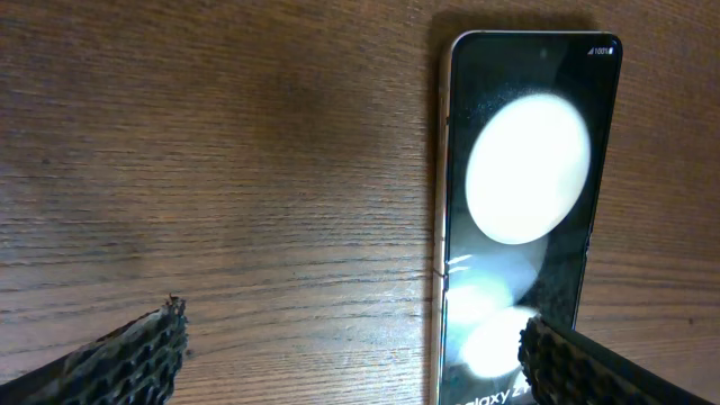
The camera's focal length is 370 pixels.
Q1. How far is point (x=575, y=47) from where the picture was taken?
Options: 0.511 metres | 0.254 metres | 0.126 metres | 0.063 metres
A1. 0.126 metres

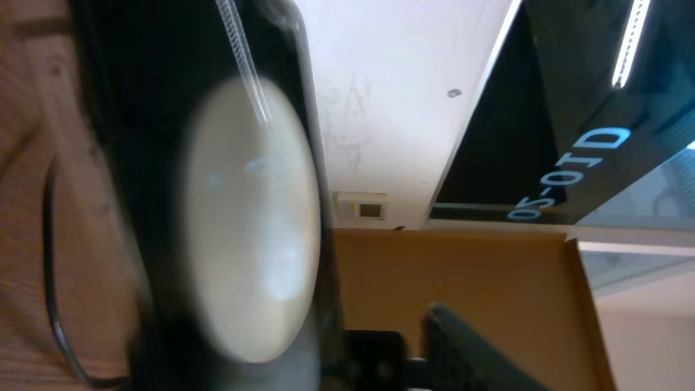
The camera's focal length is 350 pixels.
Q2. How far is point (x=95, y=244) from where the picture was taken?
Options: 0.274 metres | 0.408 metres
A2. 0.274 metres

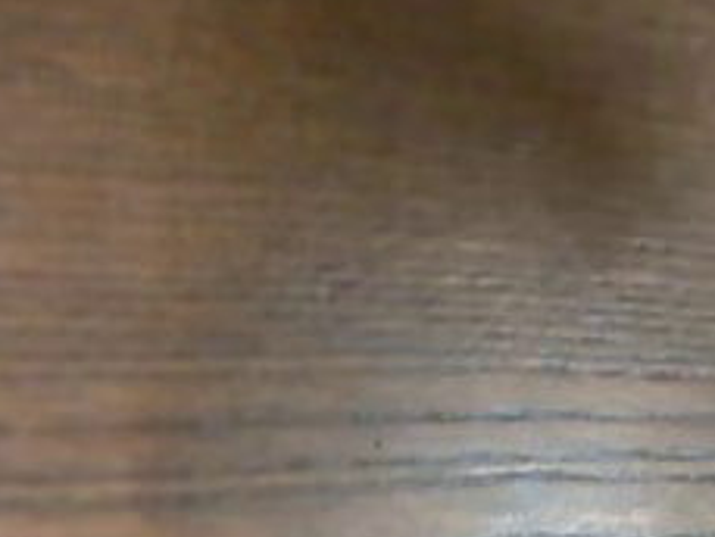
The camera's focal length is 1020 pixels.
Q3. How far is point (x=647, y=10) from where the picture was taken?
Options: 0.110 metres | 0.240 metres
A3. 0.110 metres

